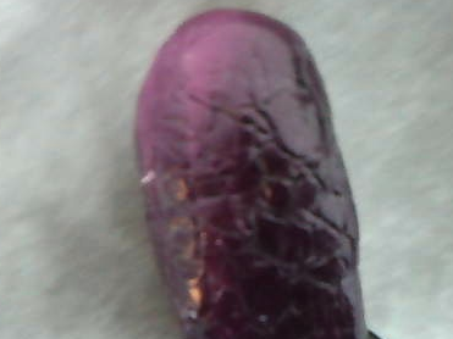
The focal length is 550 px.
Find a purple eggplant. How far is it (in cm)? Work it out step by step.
Location: (252, 215)
Endpoints: (168, 288), (356, 261)
Size in the image = sqrt((356 - 168)**2 + (288 - 261)**2) = 190 px
Physical size ~ 3.6 cm
Distance = focal length * physical size / size in the image = 550 * 3.6 / 190 = 10.4 cm
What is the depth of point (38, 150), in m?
0.129
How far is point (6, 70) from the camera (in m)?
0.126
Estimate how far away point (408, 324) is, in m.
0.156
